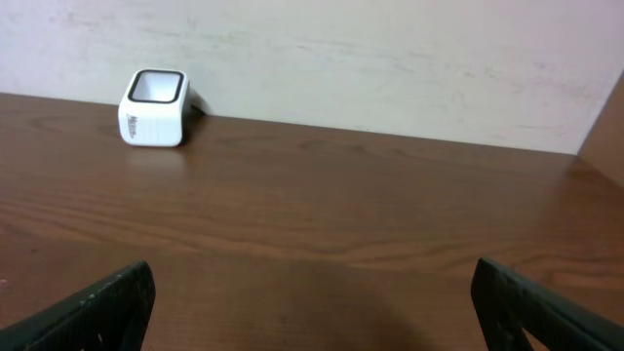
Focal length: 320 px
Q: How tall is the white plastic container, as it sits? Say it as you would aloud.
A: nine centimetres
